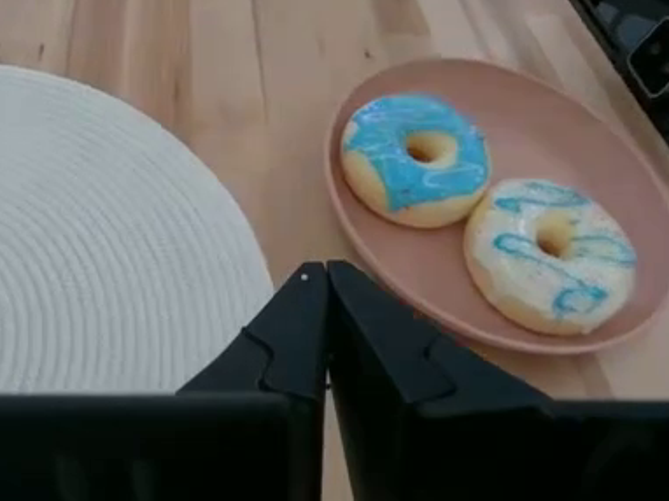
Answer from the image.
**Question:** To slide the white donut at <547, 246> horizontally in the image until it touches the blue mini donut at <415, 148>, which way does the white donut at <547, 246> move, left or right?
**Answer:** Left

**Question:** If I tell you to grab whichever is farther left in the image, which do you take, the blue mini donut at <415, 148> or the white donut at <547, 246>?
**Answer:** The blue mini donut

